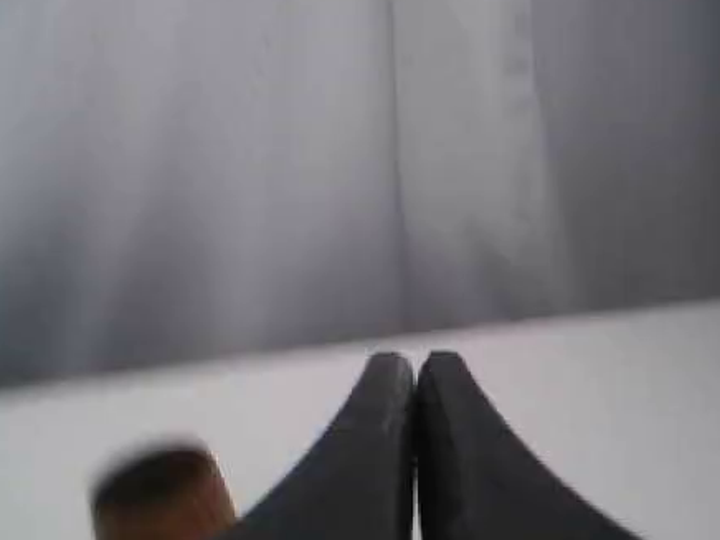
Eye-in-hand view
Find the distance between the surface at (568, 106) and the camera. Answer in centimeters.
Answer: 82.1 centimeters
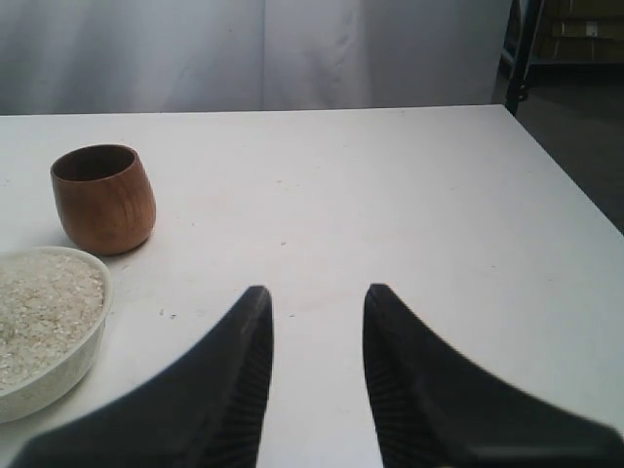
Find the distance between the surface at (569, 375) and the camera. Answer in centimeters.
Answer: 31.9 centimeters
